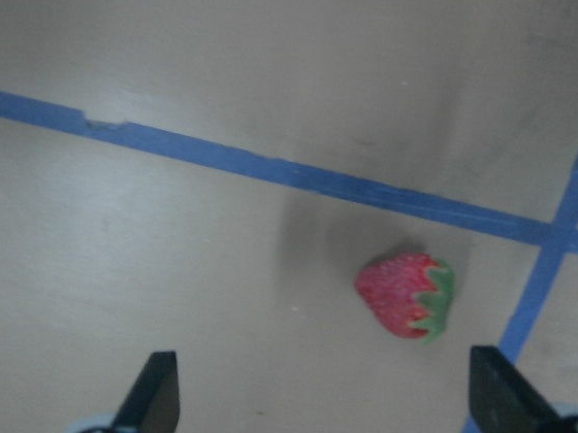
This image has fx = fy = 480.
Question: How much more must the gripper move forward for its fingers to be level with the strawberry?
Answer: 11mm

Question: In end-effector terms, how much left/right and up/down until the tool tip points at the strawberry?
Answer: right: 30mm and up: 21mm

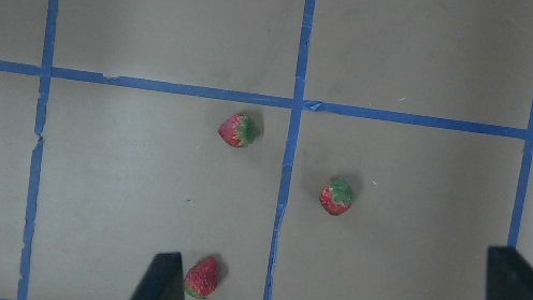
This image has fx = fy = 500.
Question: How much more must the gripper move forward for its fingers to be level with the strawberry @ (200, 283)?
Answer: 299mm

Question: In end-effector terms, how much left/right and up/down until the tool tip points at the strawberry @ (200, 283)?
Answer: left: 105mm and down: 168mm

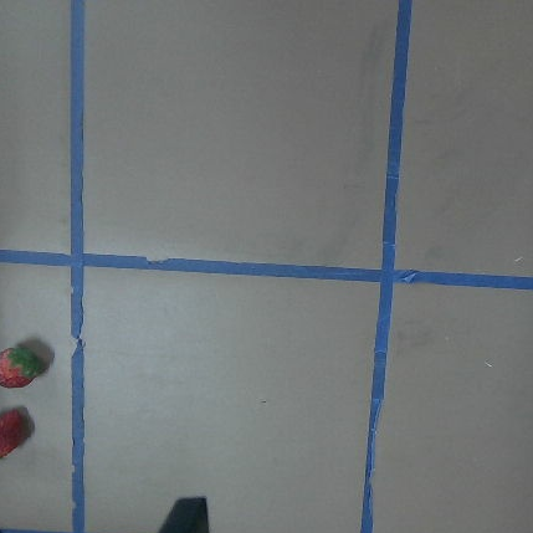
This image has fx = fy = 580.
Question: How much more must the gripper move forward for its fingers to be level with the strawberry @ (16, 365)?
Answer: 273mm

